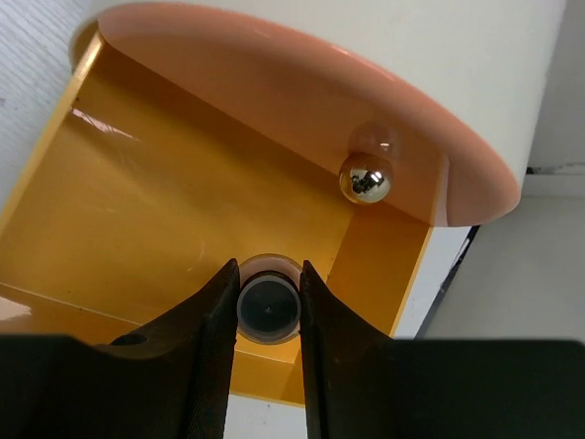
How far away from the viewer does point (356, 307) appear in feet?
0.90

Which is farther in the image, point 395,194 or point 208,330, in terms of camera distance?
point 395,194

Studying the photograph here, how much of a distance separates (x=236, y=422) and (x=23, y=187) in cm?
33.9

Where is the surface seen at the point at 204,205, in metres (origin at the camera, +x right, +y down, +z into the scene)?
(-0.055, -0.009, 0.241)

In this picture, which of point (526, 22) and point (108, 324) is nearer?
point (526, 22)

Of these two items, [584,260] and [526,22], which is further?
[584,260]

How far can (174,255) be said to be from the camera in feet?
0.77

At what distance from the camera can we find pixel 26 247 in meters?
0.19

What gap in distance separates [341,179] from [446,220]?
9.2 centimetres

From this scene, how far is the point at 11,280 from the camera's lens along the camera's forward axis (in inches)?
7.40

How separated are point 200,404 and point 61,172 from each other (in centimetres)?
16.5

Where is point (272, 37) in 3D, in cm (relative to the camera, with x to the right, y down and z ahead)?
(-0.6, -5.0, 10.7)

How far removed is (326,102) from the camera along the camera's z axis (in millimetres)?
128

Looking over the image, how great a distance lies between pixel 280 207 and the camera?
0.893 ft

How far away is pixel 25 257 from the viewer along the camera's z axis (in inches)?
7.46

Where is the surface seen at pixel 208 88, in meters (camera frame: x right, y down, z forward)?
(-0.031, -0.049, 0.143)

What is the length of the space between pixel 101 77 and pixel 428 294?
0.48m

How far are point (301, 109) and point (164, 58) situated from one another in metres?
0.05

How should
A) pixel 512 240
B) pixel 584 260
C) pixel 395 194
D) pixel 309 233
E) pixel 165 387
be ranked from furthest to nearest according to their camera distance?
pixel 512 240 > pixel 584 260 > pixel 309 233 > pixel 395 194 > pixel 165 387

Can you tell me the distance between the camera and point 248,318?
0.415 feet

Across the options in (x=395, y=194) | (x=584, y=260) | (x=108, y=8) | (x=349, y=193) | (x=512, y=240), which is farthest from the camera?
(x=512, y=240)

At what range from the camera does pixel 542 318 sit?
523mm

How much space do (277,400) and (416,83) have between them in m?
0.16
